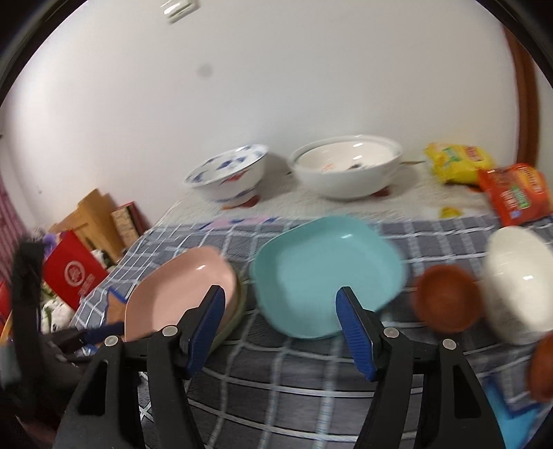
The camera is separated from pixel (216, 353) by 17cm.
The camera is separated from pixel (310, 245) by 26cm.
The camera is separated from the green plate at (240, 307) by 19cm.
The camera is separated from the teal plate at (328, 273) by 23cm.
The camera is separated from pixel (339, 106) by 37cm.
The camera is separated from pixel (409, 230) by 24cm.
